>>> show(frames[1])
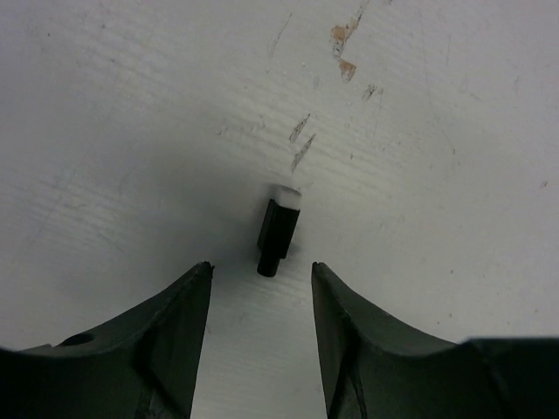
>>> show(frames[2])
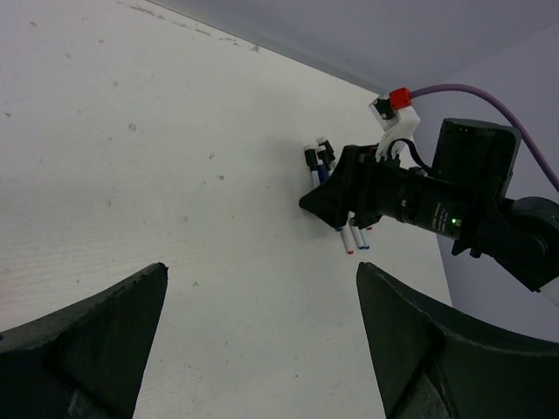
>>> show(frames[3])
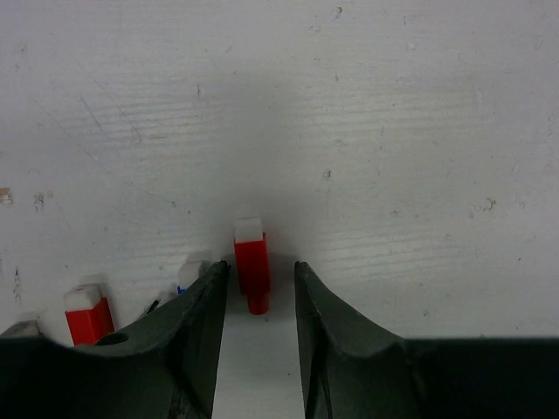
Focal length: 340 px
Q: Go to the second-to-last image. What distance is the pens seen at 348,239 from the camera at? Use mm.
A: ~531 mm
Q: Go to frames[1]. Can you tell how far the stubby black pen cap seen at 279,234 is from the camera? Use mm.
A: ~147 mm
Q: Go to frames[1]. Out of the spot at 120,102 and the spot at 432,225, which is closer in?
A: the spot at 120,102
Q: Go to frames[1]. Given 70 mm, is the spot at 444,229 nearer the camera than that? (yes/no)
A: no
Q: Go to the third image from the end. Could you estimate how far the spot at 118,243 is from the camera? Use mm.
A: ~143 mm
